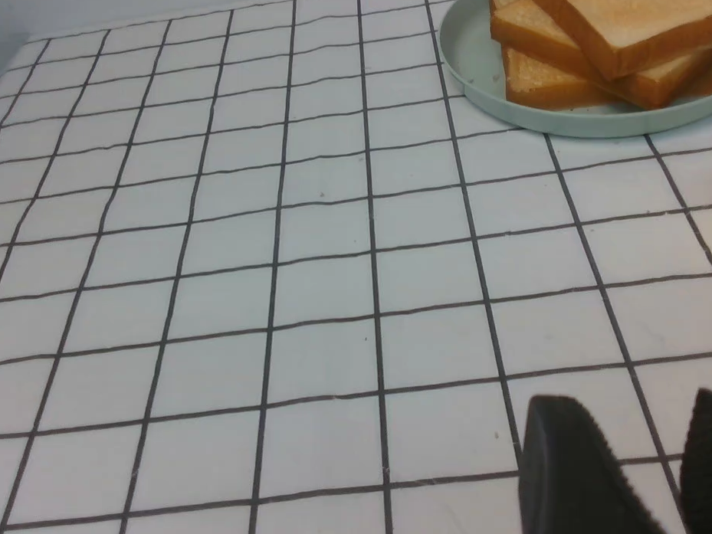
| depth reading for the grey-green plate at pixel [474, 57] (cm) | 45 |
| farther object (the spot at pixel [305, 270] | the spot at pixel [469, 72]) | spot at pixel [469, 72] |
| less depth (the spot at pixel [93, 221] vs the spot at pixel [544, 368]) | spot at pixel [544, 368] |
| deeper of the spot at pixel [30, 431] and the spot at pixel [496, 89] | spot at pixel [496, 89] |
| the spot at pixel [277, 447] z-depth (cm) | 26 |
